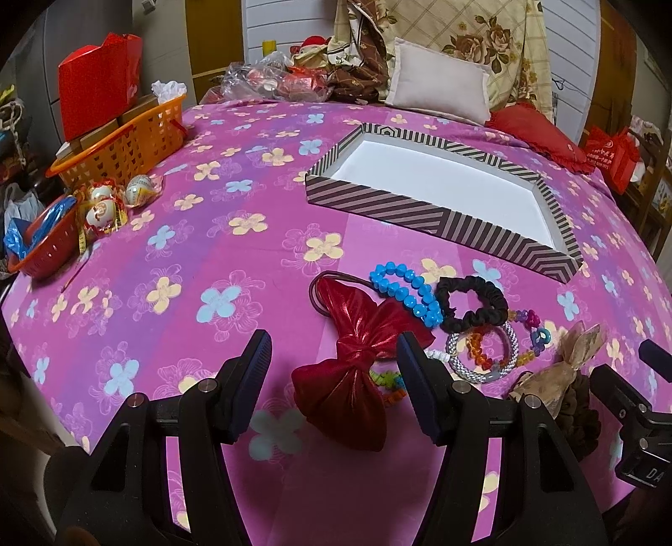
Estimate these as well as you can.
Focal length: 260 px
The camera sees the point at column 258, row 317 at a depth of 7.4 inches.
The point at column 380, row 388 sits 6.0 inches from the camera.
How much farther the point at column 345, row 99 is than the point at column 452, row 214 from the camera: 22.0 inches.
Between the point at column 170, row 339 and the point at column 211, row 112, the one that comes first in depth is the point at column 170, row 339.
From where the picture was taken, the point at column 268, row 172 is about 13.3 inches away.
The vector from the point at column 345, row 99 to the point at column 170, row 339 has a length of 36.7 inches.
